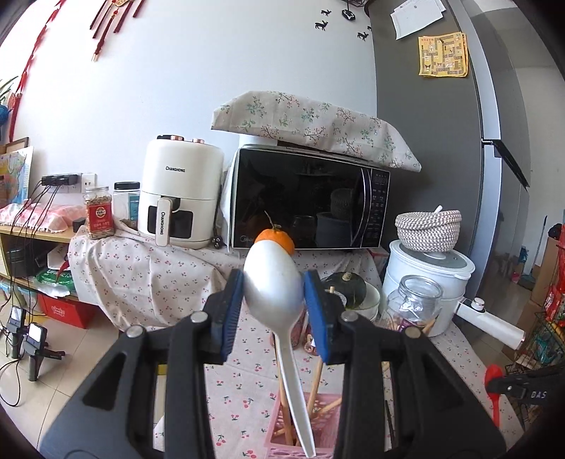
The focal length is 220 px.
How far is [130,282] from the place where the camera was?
466mm

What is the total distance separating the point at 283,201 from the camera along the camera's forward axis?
0.526 metres

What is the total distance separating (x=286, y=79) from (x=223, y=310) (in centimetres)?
91.5

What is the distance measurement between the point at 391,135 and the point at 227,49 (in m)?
0.718

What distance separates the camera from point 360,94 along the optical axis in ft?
2.688

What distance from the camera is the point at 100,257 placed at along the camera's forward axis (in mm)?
446

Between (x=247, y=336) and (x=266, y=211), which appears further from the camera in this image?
(x=266, y=211)

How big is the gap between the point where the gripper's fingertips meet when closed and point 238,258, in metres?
0.441

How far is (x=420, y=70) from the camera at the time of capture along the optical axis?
528 millimetres

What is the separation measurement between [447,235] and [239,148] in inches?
19.73

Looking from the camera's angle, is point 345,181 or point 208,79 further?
point 208,79

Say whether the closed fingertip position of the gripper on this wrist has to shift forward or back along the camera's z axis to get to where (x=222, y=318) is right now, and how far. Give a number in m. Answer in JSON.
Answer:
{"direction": "back", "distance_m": 0.053}

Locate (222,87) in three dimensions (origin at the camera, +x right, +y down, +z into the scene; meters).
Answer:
(-0.196, -0.522, 0.713)

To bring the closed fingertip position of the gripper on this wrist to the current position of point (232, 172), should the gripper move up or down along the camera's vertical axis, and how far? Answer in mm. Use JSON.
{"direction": "up", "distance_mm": 155}

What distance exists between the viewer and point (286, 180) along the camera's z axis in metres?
0.514

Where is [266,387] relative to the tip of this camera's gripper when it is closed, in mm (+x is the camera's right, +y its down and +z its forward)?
(-10, 220, 132)

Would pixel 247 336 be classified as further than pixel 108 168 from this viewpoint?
No

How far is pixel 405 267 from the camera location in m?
0.383

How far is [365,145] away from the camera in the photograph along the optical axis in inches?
20.34

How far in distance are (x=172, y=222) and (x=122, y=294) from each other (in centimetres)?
25.2

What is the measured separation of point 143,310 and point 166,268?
0.502ft

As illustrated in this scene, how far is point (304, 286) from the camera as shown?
11.6 cm

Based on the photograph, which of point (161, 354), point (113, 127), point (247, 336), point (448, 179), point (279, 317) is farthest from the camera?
point (113, 127)

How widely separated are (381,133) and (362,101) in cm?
44.3

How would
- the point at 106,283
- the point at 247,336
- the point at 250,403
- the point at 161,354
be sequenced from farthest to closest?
the point at 106,283
the point at 247,336
the point at 250,403
the point at 161,354

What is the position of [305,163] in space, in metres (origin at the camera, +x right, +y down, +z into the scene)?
(0.078, -0.142, 0.513)

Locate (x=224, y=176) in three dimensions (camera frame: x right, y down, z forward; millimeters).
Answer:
(-140, -132, 608)
